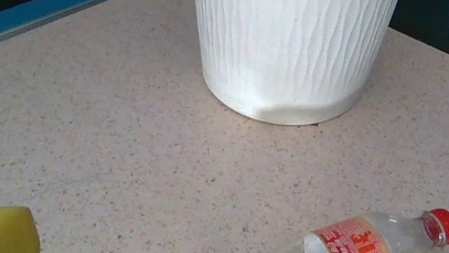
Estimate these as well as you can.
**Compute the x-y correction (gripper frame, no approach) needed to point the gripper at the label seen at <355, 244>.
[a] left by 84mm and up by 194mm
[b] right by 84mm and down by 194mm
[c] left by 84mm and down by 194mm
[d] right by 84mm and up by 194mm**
[b] right by 84mm and down by 194mm

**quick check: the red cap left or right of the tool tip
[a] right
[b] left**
[a] right

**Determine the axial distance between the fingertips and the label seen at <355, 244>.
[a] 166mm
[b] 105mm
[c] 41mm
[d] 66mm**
[a] 166mm

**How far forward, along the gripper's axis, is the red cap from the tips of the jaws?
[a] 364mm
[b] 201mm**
[b] 201mm

